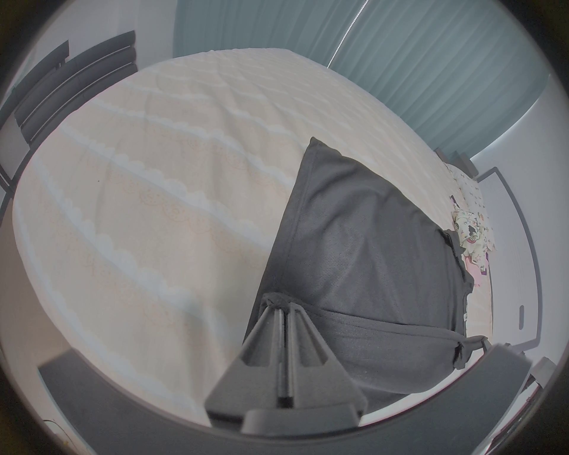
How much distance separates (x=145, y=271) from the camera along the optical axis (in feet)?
0.295

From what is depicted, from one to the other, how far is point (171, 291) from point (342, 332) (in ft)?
0.475

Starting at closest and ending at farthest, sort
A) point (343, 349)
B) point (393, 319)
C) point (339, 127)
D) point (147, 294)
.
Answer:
point (147, 294)
point (343, 349)
point (393, 319)
point (339, 127)

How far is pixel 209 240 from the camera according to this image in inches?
4.58

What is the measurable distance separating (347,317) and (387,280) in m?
0.074

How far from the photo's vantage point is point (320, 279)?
130 mm

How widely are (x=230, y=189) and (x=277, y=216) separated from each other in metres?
0.052

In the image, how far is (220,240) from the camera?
119mm

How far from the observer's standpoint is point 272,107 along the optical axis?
220 mm

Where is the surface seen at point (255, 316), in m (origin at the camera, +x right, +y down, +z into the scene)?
(-0.021, 0.067, 0.106)

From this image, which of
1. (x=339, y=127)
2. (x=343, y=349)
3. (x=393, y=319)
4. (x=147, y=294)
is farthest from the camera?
(x=339, y=127)

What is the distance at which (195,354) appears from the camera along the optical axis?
0.081m

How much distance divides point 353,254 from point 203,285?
0.141m

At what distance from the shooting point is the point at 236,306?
10.5cm

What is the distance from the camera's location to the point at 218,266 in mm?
112

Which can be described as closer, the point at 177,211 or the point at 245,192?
the point at 177,211

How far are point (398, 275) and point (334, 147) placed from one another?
21.6 cm

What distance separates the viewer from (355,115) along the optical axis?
34.9 centimetres

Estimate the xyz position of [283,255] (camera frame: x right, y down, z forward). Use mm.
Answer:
(0, 24, 130)

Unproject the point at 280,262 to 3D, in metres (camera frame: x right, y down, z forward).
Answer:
(-0.003, 0.029, 0.127)

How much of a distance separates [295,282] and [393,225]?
17.2 centimetres

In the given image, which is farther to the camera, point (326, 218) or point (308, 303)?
point (326, 218)

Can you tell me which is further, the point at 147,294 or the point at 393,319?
the point at 393,319
